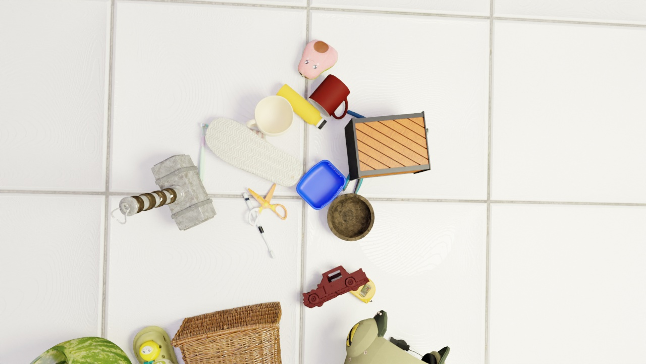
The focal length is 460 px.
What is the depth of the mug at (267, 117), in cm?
116.0
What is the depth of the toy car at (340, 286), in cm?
117.6
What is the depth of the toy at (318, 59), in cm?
119.6
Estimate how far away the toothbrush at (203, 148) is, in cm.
118.8
